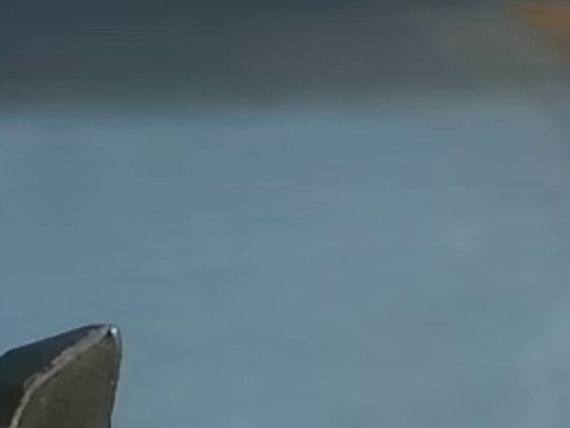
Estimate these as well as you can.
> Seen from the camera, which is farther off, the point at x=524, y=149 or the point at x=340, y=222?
the point at x=524, y=149
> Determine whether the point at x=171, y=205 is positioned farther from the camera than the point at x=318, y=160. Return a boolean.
false
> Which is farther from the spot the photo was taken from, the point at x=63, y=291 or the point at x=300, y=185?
the point at x=300, y=185
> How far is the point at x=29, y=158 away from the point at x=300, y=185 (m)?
0.103 metres
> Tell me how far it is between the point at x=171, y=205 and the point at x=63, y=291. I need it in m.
0.067 metres
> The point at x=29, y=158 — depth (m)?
0.329 metres
